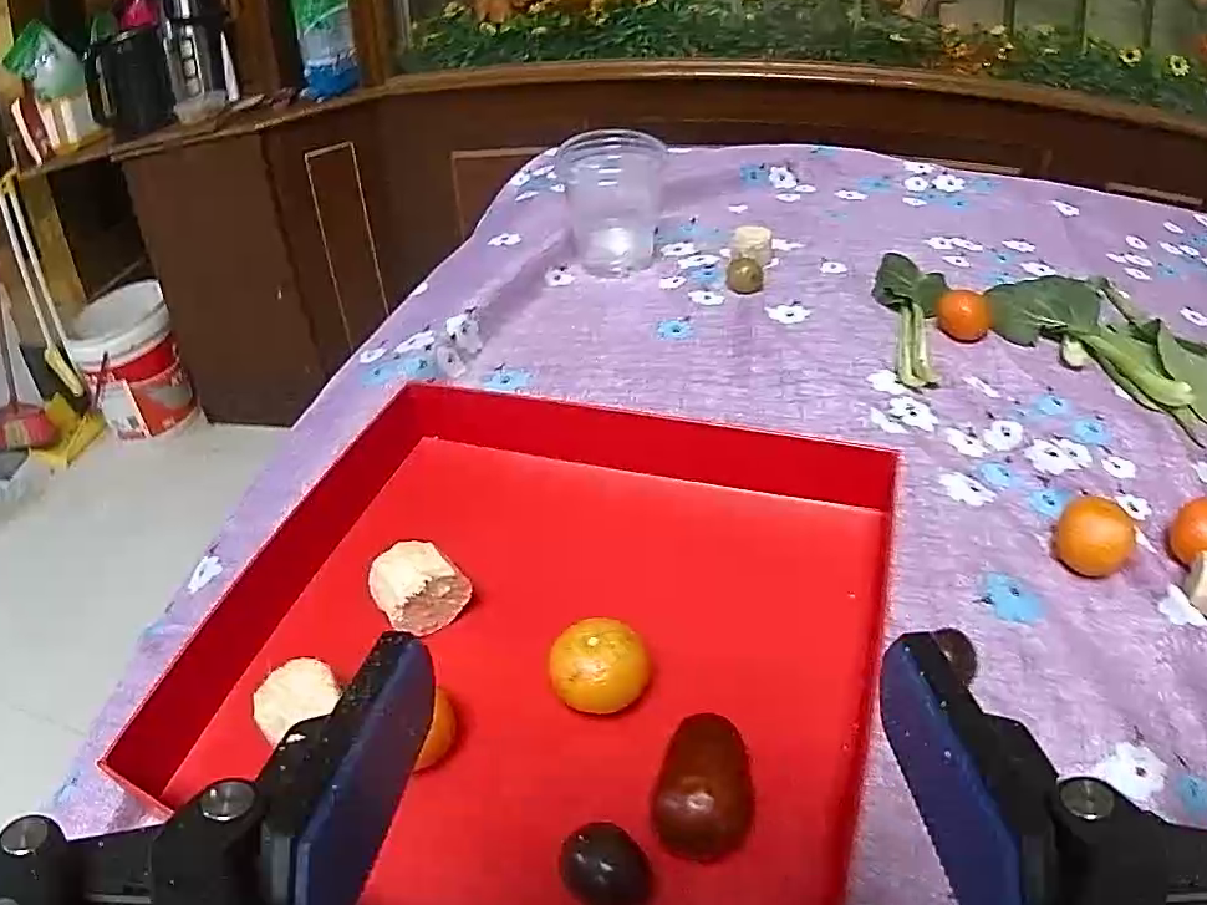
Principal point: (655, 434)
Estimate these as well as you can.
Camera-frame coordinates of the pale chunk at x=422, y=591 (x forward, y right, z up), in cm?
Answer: (26.2, -8.5, -5.5)
